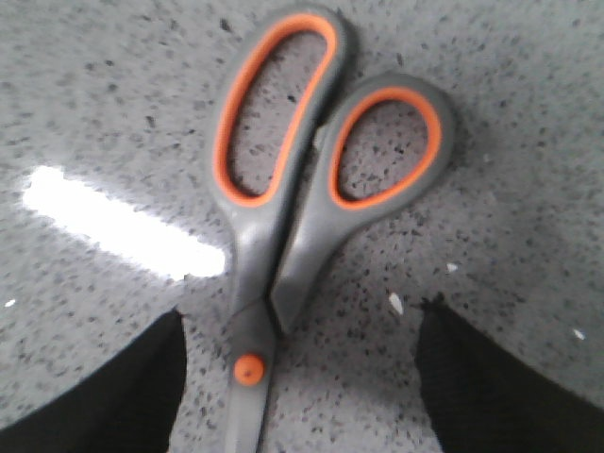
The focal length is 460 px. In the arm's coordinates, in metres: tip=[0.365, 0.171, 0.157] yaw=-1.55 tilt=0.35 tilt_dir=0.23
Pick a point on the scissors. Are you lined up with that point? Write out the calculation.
Scissors: pixel (281, 254)
Spot straight below the gripper: (316, 305)
Gap right in the picture ≈ -0.011 m
Gap up in the picture ≈ 0.019 m
Picture right, in the arm's axes = (cos(yaw), sin(yaw)) = (cos(-1.55), sin(-1.55)) = (0.021, -1.000)
Picture up, in the arm's axes = (-sin(yaw), cos(yaw)) = (1.000, 0.021)
Move = gap right × picture right + gap up × picture up = -0.011 × (0.021, -1.000) + 0.019 × (1.000, 0.021) = (0.019, 0.011) m
New position = tip + move = (0.365, 0.171) + (0.019, 0.011) = (0.384, 0.182) m
Distance to move = √(0.019² + 0.011²) = 0.022 m
Lined up (within 0.02 m)? 0.022 ≥ 0.02, so no
